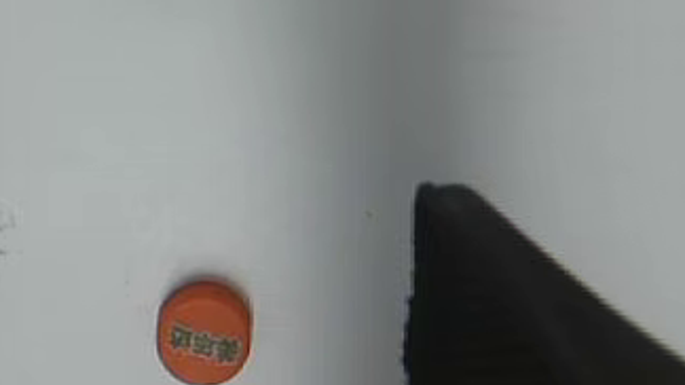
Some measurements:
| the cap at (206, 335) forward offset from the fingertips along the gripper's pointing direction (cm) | 14.6 |
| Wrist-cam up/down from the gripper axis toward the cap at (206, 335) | down |
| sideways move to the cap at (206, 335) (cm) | 0.8 to the right |
